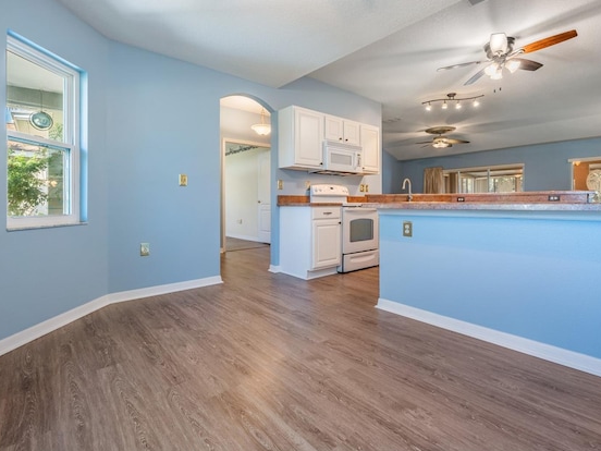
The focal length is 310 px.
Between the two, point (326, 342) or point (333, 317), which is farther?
point (333, 317)

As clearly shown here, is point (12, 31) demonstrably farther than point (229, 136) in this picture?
No

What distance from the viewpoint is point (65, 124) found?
2469 millimetres

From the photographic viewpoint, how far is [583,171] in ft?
22.0

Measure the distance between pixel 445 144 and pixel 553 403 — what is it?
581 centimetres

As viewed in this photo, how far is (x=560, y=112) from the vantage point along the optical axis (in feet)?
18.7

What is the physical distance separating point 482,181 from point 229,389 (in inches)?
353

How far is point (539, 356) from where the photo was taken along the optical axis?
5.96 feet

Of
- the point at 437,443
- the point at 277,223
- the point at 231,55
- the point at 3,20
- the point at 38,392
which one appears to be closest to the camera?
the point at 437,443

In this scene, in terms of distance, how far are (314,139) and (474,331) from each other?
2875 millimetres

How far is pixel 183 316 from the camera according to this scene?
2505 mm

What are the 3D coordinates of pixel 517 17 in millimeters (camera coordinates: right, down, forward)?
(1975, -1888, 2798)

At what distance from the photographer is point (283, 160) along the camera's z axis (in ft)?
13.2

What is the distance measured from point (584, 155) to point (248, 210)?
7445mm

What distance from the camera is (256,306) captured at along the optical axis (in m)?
2.75

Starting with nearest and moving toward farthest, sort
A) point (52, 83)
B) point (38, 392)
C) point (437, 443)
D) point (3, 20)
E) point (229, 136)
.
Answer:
point (437, 443) < point (38, 392) < point (3, 20) < point (52, 83) < point (229, 136)

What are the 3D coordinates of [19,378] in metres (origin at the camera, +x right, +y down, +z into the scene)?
(-1.46, 0.79, 1.61)

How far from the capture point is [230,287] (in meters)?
3.38

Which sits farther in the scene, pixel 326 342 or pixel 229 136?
pixel 229 136

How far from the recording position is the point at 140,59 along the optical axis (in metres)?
2.95

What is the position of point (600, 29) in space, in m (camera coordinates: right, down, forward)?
(2.88, -1.88, 2.95)

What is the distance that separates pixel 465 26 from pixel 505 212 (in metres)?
2.05

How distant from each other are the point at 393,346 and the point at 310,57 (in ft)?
9.09
